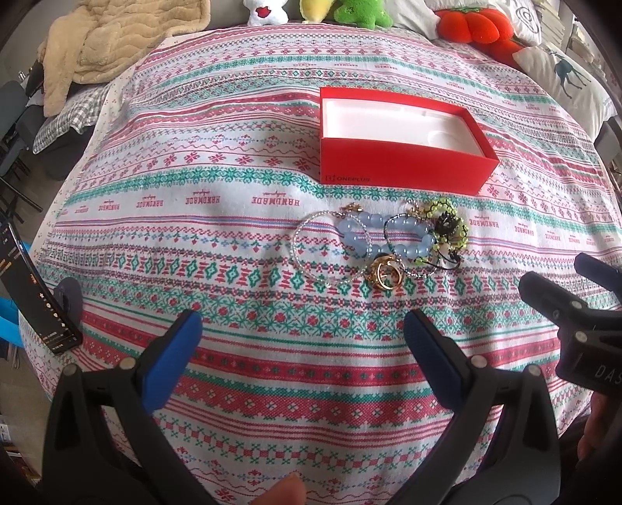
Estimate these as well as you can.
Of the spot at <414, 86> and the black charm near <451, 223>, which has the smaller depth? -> The black charm near <451, 223>
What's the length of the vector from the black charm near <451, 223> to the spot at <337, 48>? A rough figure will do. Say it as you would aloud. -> Fifteen inches
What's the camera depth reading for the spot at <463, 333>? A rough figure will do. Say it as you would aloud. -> Six inches
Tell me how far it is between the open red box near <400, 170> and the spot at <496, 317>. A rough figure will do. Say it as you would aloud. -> Six inches
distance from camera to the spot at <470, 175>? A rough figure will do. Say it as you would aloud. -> Seven inches
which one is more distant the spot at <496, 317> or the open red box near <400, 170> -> The open red box near <400, 170>
